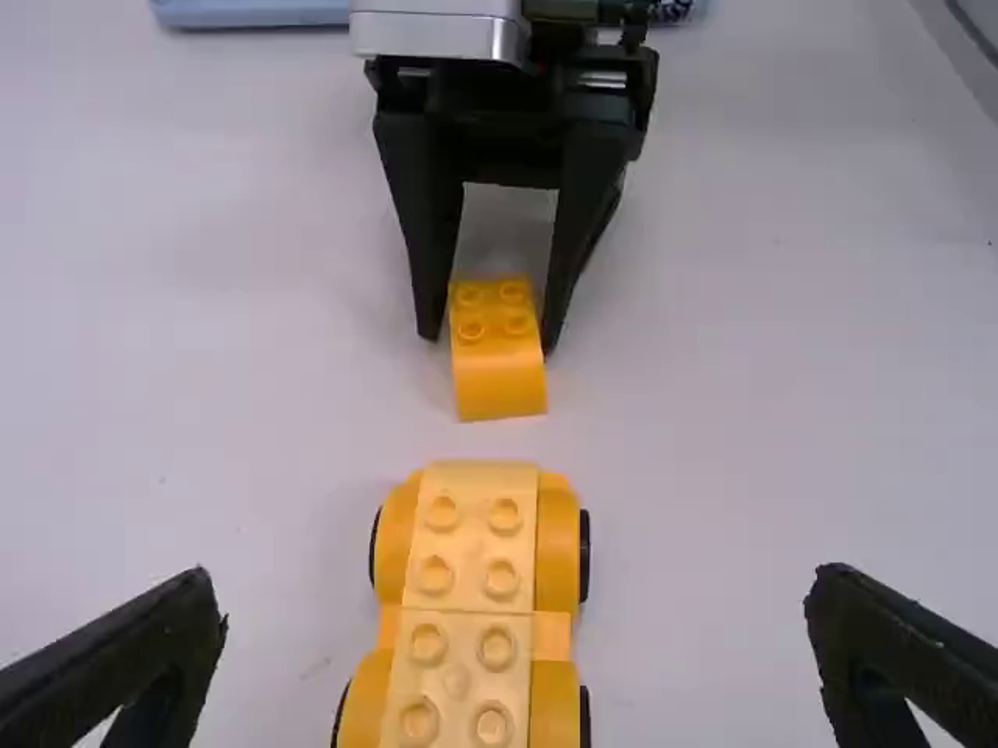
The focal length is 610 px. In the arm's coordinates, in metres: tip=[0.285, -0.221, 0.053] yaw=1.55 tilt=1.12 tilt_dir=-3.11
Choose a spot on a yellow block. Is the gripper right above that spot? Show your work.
Yellow block: at (496, 357)
Going straight down, the gripper lands at: (541, 680)
Error right in the picture ≈ -0.013 m
Error up in the picture ≈ 0.106 m
Picture right, in the arm's axes = (cos(yaw), sin(yaw)) = (cos(1.55), sin(1.55)) = (0.021, 1.000)
Picture up, in the arm's axes = (-sin(yaw), cos(yaw)) = (-1.000, 0.021)
Move = error right · picture right + error up · picture up = -0.013 · (0.021, 1.000) + 0.106 · (-1.000, 0.021) = (-0.106, -0.011) m
Goal = tip + move = (0.285, -0.221) + (-0.106, -0.011) = (0.179, -0.232) m
Distance to move = √((-0.106)² + (-0.011)²) = 0.107 m
Lined up (within 0.02 m)? 0.107 ≥ 0.02, so no
